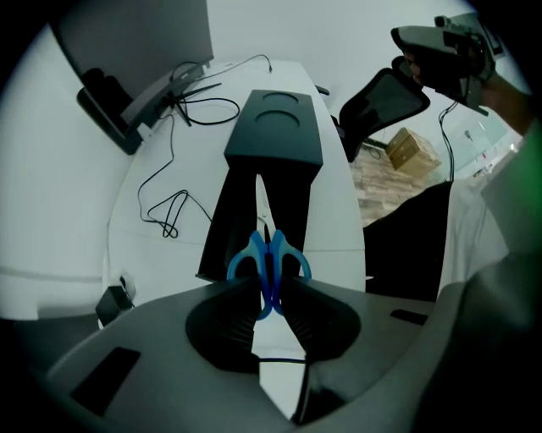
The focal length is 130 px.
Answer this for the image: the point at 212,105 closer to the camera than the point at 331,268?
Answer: No.
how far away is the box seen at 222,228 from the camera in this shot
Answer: About 19.0 cm.
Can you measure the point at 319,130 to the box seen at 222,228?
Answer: About 34.1 cm.
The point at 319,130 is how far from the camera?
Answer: About 29.6 cm.
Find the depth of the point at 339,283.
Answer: About 19.0 cm.
